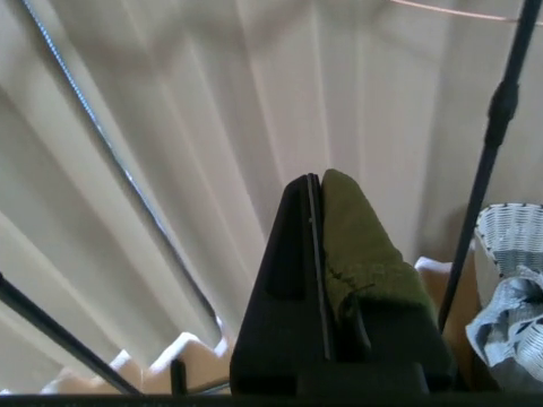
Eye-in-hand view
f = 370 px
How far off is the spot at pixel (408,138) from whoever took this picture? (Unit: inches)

About 31.1 in

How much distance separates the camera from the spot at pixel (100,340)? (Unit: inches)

About 42.5 in

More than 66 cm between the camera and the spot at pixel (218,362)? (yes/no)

Yes

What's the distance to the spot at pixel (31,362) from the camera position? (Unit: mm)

About 1098 mm

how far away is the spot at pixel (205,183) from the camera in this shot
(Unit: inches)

About 31.2 in

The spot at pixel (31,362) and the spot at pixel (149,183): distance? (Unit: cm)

About 79.7 cm

